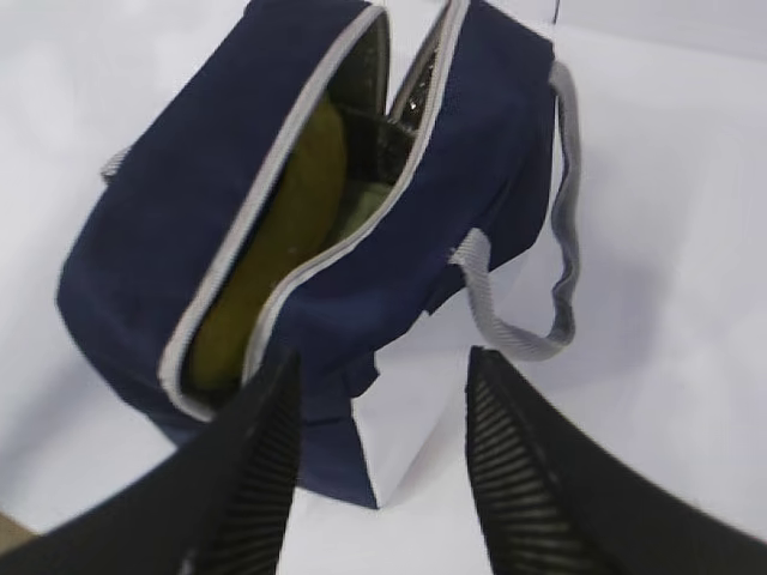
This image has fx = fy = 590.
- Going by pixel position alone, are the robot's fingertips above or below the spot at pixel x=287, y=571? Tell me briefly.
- The robot's fingertips appear above the spot at pixel x=287, y=571 in the image.
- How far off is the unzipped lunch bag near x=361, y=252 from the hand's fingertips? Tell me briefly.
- 13.1 cm away.
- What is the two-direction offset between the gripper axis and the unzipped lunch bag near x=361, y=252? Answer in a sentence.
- It's 0.6 cm left and 2.4 cm down.
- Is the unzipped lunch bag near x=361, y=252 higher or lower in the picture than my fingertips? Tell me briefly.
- In the picture, the unzipped lunch bag near x=361, y=252 appears higher than the fingertips.
